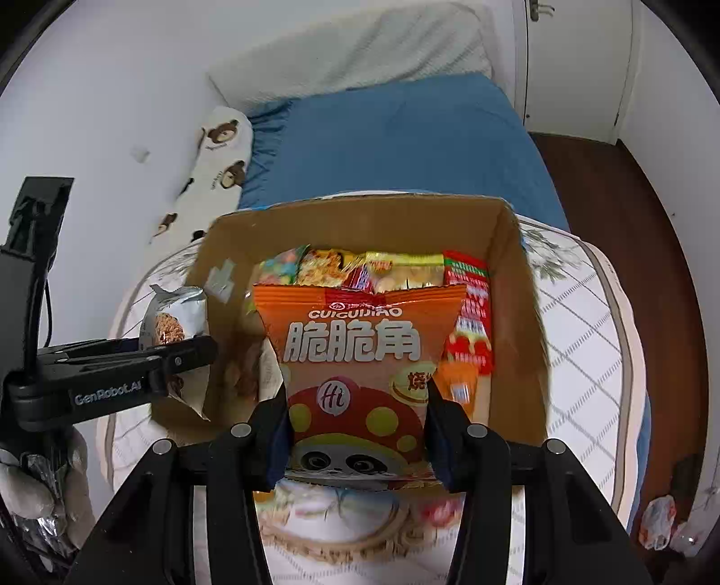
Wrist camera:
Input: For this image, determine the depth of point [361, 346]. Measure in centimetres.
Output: around 9.4 centimetres
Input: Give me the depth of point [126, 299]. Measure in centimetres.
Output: around 41.7 centimetres
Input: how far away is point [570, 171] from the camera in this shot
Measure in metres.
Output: around 1.139 metres
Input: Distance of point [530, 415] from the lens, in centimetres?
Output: around 16.5 centimetres
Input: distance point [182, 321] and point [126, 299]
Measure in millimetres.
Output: around 450 millimetres
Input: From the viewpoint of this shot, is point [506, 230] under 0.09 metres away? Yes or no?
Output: no
